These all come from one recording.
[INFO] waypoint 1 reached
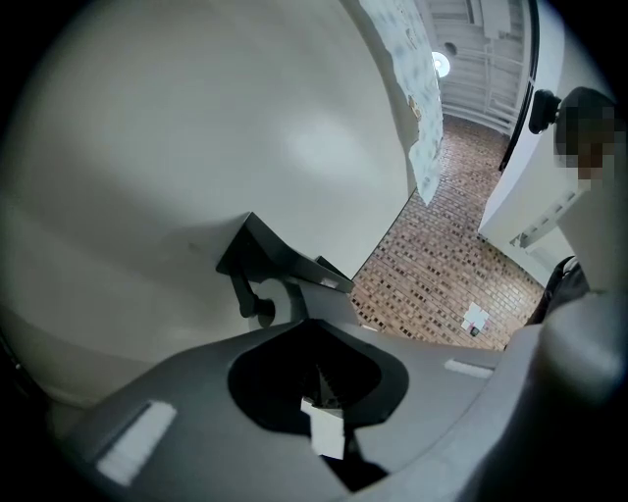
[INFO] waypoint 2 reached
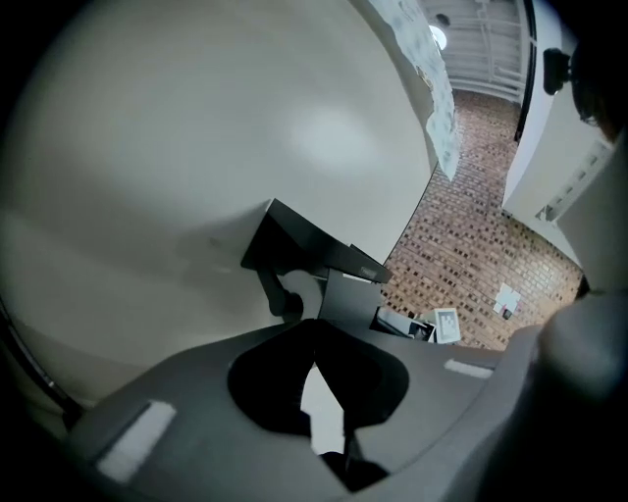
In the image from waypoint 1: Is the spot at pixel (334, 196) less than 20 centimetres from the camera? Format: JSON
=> {"result": false}
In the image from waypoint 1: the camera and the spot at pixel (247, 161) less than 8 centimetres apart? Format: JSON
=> {"result": false}
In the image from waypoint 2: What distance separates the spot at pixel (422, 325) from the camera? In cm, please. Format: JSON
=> {"result_cm": 20.0}
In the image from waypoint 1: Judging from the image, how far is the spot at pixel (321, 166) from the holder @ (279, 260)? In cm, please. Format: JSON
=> {"result_cm": 15.6}
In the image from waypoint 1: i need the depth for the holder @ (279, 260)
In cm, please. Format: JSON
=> {"result_cm": 13.4}
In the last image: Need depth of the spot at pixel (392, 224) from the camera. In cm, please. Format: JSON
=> {"result_cm": 35.7}
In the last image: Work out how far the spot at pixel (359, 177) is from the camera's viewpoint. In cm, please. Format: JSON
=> {"result_cm": 22.2}
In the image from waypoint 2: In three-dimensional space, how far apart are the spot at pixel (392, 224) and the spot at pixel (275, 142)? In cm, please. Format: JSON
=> {"result_cm": 33.4}
